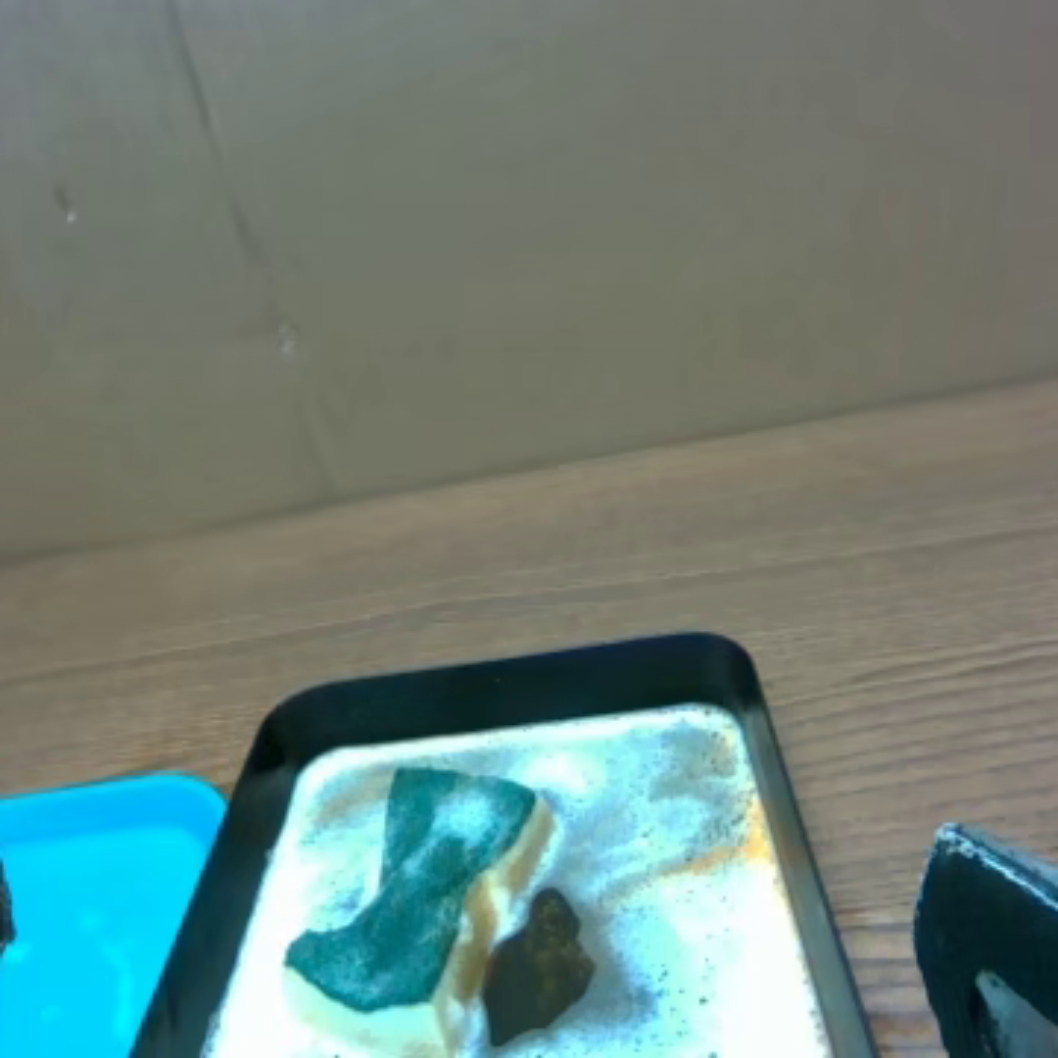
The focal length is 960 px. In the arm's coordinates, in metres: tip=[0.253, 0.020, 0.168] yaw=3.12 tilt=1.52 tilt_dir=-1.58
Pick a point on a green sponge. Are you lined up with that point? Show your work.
Green sponge: at (418, 865)
Spot straight below the gripper: below the image
Offset right in the image ≈ -0.045 m
Offset up in the image ≈ 0.144 m
Image right, in the arm's axes = (cos(yaw), sin(yaw)) = (cos(3.12), sin(3.12)) = (-1.000, 0.022)
Image up, in the arm's axes = (-sin(yaw), cos(yaw)) = (-0.022, -1.000)
Move = offset right × image right + offset up × image up = -0.045 × (-1.000, 0.022) + 0.144 × (-0.022, -1.000) = (0.042, -0.145) m
New position = tip + move = (0.253, 0.020) + (0.042, -0.145) = (0.295, -0.125) m
Length of the move = √(0.042² + (-0.145)²) = 0.151 m
Lined up (within 0.02 m)? 0.151 ≥ 0.02, so no
